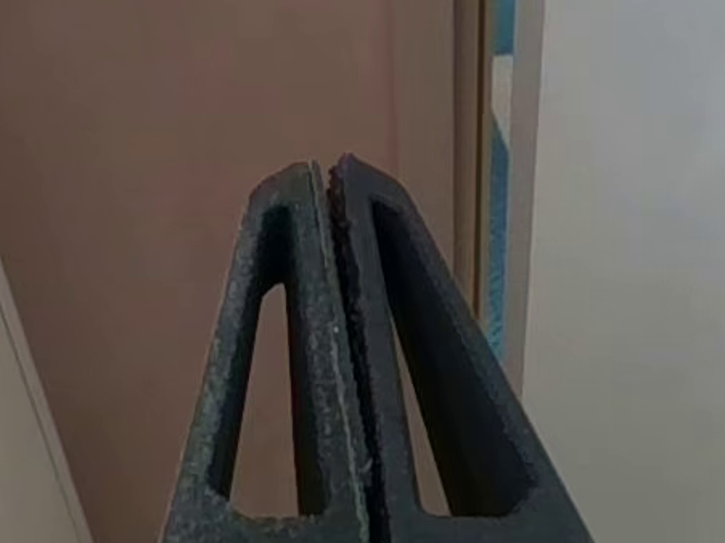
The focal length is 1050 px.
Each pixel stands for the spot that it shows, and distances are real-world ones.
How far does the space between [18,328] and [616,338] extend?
0.341 meters

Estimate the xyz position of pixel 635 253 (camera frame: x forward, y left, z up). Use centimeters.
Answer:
(57.5, -14.2, 1.0)

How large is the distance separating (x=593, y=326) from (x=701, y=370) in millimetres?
82

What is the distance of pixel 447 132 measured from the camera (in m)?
0.619

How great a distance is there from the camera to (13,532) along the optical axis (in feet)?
1.749

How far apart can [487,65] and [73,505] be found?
15.26 inches

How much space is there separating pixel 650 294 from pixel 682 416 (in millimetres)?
107

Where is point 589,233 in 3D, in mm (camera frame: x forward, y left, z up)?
(562, -115, 20)

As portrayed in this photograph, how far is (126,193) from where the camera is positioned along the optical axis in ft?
2.156

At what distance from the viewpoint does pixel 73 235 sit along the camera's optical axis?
0.672 m

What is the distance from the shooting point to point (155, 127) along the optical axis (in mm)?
633

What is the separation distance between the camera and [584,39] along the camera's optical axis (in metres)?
0.492

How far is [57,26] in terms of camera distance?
58.2cm

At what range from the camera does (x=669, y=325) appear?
0.614 m

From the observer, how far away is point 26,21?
577 millimetres

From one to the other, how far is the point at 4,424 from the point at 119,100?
0.675 ft

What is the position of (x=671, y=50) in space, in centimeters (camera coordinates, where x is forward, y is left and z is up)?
(50.3, -14.1, 10.3)
